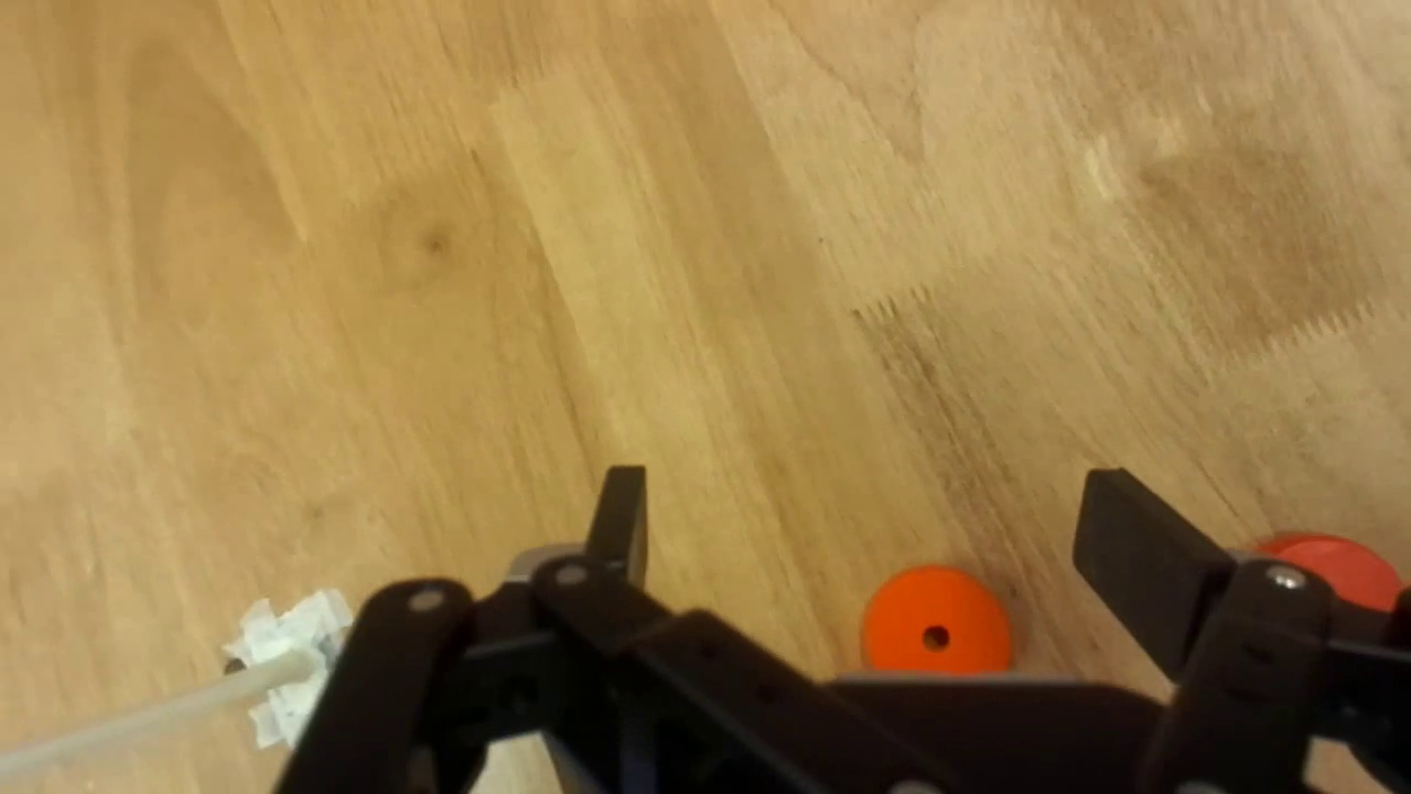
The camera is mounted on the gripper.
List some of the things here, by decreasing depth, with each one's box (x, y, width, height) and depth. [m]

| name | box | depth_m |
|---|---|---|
| crumpled white tape | [224, 589, 129, 160] | 0.253 |
| white plastic tube | [0, 648, 322, 135] | 0.245 |
| orange round disc | [863, 566, 150, 108] | 0.213 |

